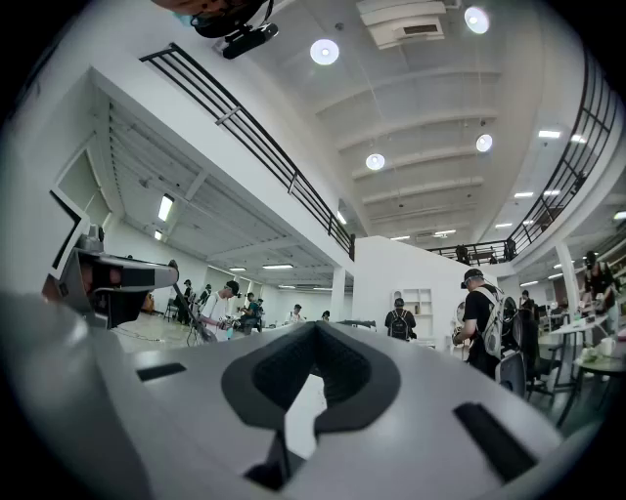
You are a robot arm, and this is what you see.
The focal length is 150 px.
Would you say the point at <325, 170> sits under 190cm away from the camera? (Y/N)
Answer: N
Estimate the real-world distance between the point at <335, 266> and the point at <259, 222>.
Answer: 2228mm
